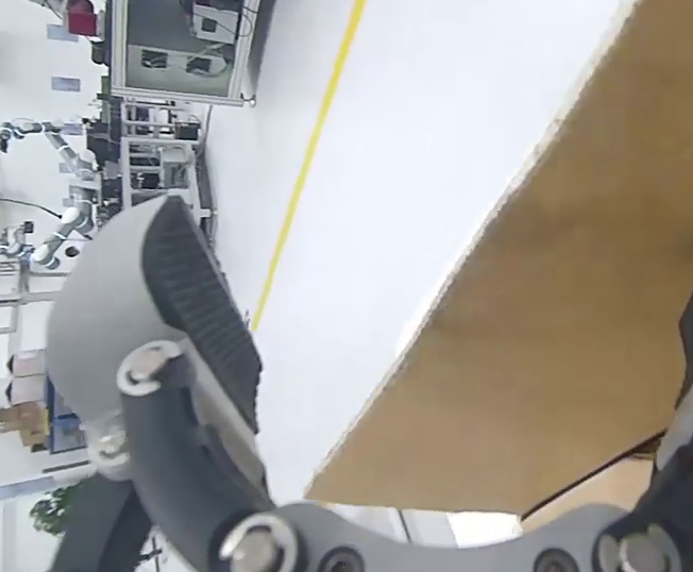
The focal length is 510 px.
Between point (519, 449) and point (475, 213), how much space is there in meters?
1.367

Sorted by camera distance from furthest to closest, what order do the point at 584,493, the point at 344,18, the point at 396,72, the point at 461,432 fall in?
the point at 344,18 → the point at 396,72 → the point at 584,493 → the point at 461,432

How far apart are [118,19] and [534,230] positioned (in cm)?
363.8

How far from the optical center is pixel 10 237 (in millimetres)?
5472

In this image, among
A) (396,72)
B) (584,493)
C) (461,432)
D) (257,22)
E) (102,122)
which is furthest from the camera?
(102,122)

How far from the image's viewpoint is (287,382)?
329.4cm

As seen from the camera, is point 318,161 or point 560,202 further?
point 318,161

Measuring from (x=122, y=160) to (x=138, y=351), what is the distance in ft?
18.068

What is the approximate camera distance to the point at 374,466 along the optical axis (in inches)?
8.26

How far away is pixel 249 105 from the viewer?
3.738 m

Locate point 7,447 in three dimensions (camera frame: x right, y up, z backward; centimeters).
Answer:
(-323.4, -153.0, -568.8)

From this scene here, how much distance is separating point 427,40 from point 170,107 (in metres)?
4.604

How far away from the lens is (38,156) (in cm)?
546.3

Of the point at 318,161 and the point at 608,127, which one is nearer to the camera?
the point at 608,127

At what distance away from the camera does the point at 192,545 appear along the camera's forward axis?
0.234 feet

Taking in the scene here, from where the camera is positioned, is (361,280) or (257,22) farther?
(257,22)

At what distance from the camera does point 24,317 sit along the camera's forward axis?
5769mm

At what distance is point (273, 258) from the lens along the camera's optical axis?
339.0 cm

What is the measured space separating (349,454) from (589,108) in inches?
6.28

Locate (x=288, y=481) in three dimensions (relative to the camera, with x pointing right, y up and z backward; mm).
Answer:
(-340, -1191, -3421)

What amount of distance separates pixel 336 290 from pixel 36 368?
438.8cm

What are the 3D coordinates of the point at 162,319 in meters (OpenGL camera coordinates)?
(-0.031, -0.005, -0.094)

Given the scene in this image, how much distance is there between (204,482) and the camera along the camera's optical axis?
76 millimetres
